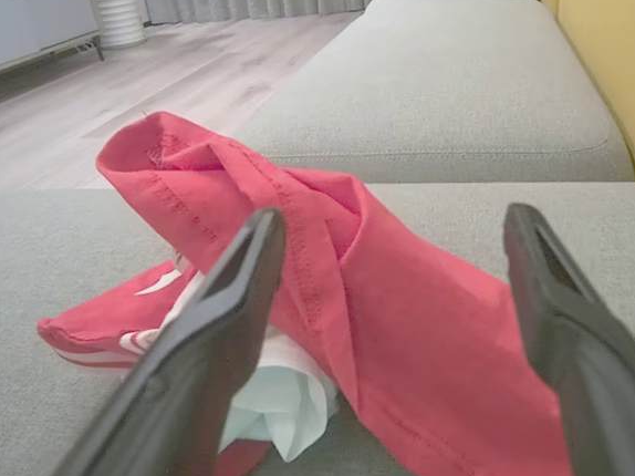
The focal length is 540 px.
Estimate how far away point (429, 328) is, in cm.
22.4
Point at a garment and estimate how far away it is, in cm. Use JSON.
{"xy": [393, 311], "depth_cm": 22.4}
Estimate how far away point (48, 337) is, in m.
0.27
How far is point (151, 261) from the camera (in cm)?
41.7
